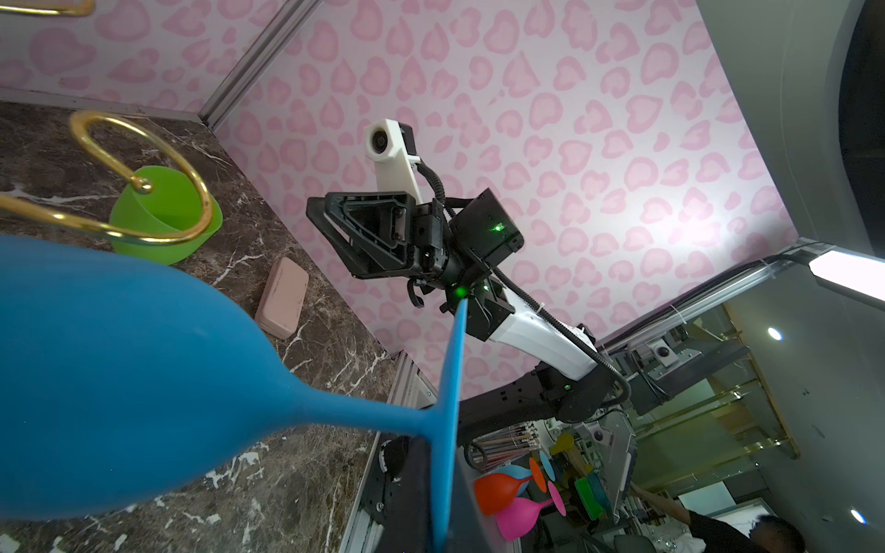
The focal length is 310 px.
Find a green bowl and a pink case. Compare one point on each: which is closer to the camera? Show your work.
Green bowl: pixel (145, 217), depth ≈ 29.4 cm
Pink case: pixel (278, 315), depth ≈ 53.9 cm
Compare the depths: 29.4 < 53.9
Answer: green bowl
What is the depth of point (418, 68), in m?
0.665
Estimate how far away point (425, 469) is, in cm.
7.7
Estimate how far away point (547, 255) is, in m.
0.777
